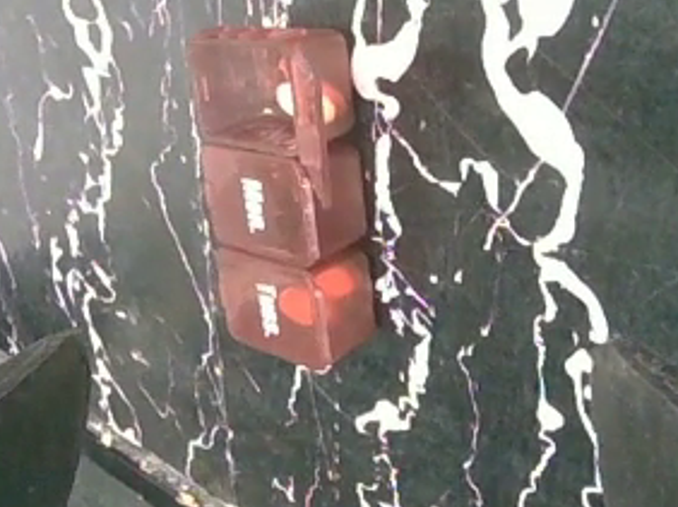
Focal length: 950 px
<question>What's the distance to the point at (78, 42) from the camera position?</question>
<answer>Its depth is about 31.5 centimetres.</answer>
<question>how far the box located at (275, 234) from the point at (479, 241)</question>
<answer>My estimate is 5.1 centimetres.</answer>
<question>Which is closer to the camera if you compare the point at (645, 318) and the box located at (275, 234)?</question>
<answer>The point at (645, 318), it seems.</answer>
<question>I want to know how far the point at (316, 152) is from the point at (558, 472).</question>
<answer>~9.7 centimetres</answer>
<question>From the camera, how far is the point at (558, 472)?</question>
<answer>Approximately 22.9 centimetres.</answer>
